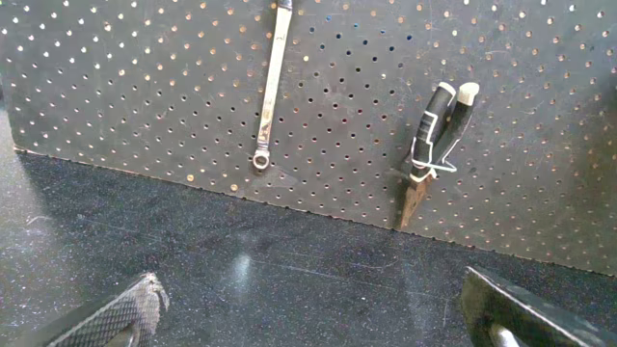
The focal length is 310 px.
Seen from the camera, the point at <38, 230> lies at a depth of 28cm.
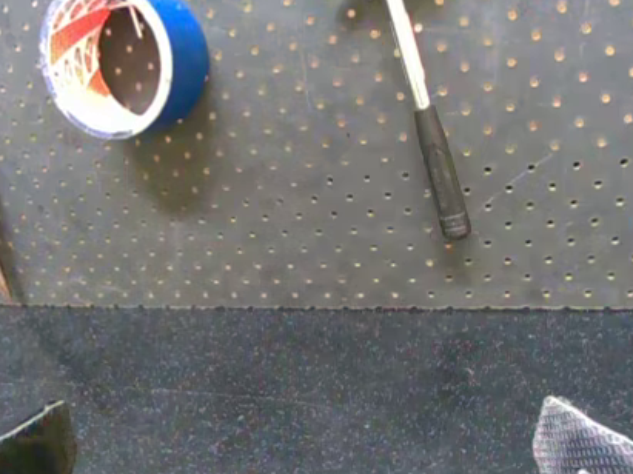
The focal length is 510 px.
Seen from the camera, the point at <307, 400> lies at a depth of 31cm.
